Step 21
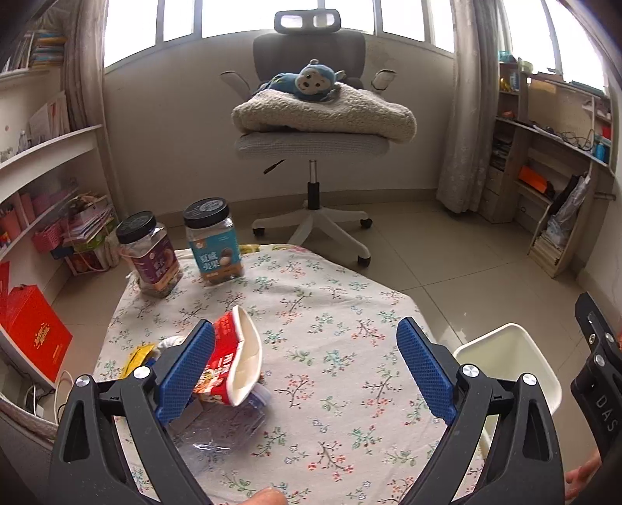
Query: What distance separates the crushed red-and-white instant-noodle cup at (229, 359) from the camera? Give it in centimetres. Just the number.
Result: 25.8
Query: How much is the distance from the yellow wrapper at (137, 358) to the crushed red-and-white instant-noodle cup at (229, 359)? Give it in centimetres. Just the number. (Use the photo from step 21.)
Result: 17.2
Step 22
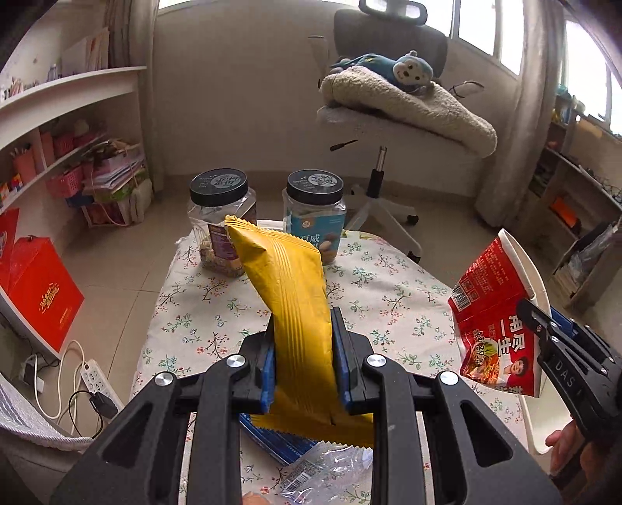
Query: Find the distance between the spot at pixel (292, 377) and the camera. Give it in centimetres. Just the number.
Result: 8.6
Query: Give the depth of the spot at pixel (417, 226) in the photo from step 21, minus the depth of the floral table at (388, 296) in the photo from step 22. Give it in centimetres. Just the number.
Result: 78.9
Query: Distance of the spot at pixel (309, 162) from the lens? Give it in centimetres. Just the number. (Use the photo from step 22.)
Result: 121.7
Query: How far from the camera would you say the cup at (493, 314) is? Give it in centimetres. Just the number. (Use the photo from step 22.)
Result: 16.6
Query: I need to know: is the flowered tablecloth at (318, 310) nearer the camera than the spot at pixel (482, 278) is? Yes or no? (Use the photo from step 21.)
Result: yes
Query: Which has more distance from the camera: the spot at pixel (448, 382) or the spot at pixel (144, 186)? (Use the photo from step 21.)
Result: spot at pixel (144, 186)
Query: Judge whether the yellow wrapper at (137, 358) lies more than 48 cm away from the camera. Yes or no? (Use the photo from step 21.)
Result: no
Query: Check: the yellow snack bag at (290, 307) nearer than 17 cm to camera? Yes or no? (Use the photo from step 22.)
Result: yes
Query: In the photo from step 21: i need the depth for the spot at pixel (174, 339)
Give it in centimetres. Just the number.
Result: 32.8
